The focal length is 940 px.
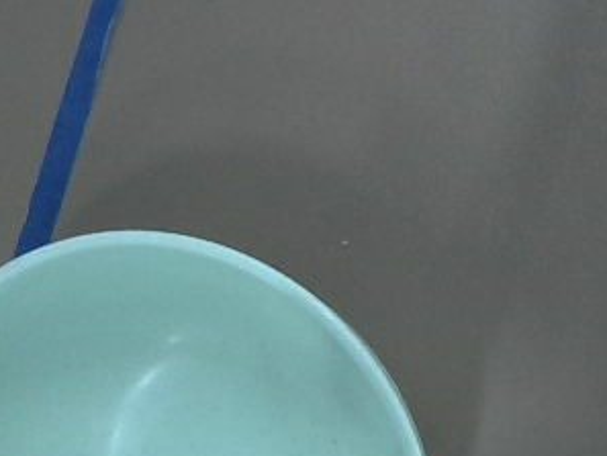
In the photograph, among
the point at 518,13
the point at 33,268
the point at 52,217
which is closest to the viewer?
the point at 33,268

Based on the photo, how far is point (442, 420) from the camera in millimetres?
244

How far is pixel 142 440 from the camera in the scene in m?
0.261

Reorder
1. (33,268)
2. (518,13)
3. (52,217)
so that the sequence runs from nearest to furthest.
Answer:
(33,268)
(518,13)
(52,217)

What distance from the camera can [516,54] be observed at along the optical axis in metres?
0.241

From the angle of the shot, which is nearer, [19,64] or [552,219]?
[552,219]

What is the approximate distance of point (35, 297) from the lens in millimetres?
228

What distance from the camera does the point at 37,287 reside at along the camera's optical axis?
226 mm

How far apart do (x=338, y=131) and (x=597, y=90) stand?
69 mm

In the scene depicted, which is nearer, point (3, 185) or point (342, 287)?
point (342, 287)

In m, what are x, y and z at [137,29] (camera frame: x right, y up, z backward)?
(-0.046, 0.056, -0.275)

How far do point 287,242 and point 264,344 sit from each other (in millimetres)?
31

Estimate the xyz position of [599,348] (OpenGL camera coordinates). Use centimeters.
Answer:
(7.5, -3.1, -23.1)

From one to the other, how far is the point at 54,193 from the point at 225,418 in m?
0.083

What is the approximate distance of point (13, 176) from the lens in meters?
0.286

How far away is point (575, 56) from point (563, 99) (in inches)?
0.45

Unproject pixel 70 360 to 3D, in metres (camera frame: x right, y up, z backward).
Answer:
(-0.059, -0.034, -0.248)

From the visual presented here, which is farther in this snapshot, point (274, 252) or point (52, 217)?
point (52, 217)

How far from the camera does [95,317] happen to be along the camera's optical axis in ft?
0.786

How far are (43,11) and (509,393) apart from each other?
0.171 m

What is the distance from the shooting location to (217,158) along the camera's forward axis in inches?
10.48

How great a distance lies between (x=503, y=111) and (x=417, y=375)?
0.073 metres

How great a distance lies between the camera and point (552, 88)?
237 mm
